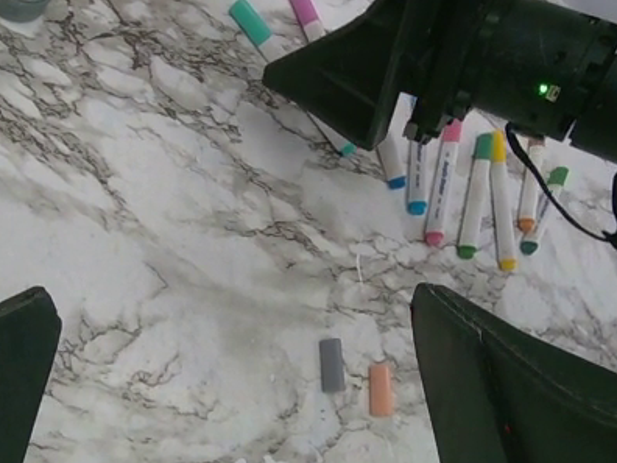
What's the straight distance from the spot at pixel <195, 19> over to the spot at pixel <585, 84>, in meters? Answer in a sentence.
The vector from the spot at pixel <195, 19> to the spot at pixel <585, 84> has a length of 0.221 meters.
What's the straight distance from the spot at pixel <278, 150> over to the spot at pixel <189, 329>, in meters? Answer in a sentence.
The vector from the spot at pixel <278, 150> to the spot at pixel <189, 329> has a length of 0.130 meters.
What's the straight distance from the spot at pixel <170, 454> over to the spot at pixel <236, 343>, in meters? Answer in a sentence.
The vector from the spot at pixel <170, 454> to the spot at pixel <236, 343> has a length of 0.066 meters.
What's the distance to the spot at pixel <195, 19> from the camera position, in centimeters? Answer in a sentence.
In camera coordinates, the spot at pixel <195, 19> has a depth of 36.6 centimeters.
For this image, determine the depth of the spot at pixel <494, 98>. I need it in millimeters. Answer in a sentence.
The distance from the camera to the spot at pixel <494, 98> is 288 millimeters.
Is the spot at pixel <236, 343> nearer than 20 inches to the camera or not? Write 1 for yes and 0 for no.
1
